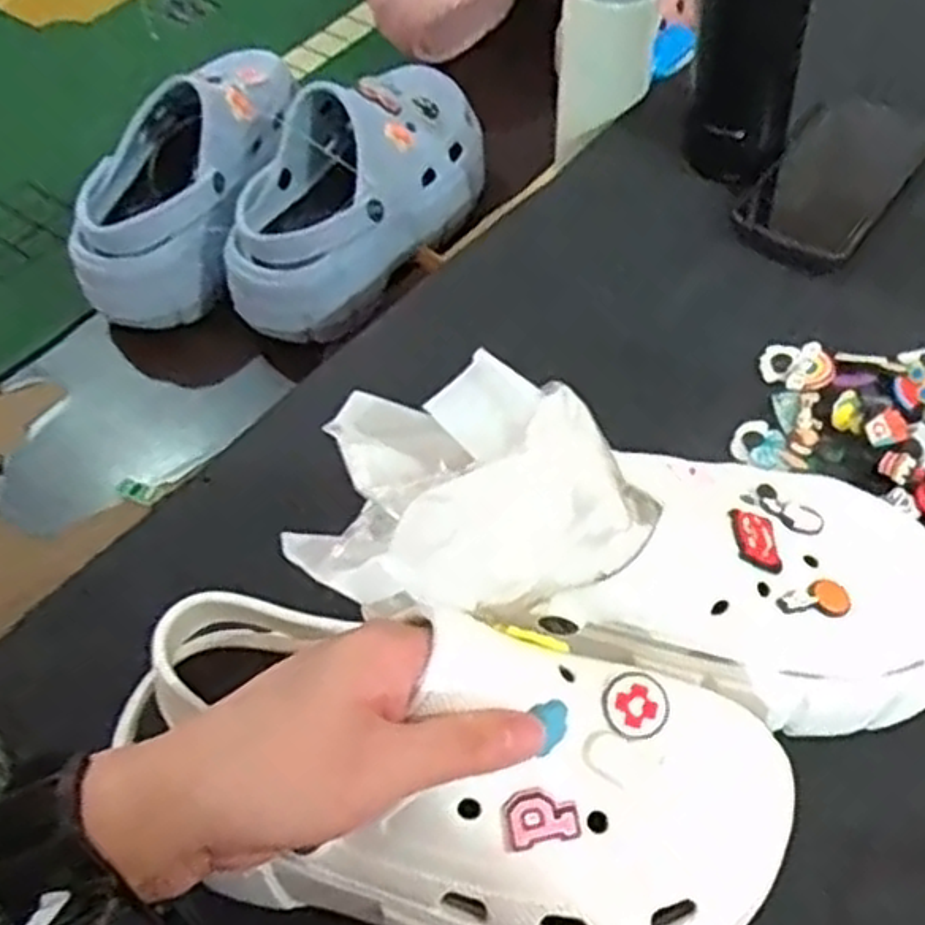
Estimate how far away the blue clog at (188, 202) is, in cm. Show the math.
Endpoints: (237, 50), (136, 330)
Actual span ≈ 21.7 cm
Apparent span = √((237 − 136)² + (330 − 50)²) = 298 px
Focal length ≈ 990 px
Distance from the camera = focal length × actual span ÷ apparent span = 990 × 21.7 ÷ 298 = 72.1 cm
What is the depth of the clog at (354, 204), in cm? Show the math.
Endpoints: (329, 80), (329, 343)
Actual span ≈ 19.6 cm
Apparent span = 343 − 80 = 263 px
Distance from the camera = focal length × actual span ÷ apparent span = 990 × 19.6 ÷ 263 = 73.8 cm
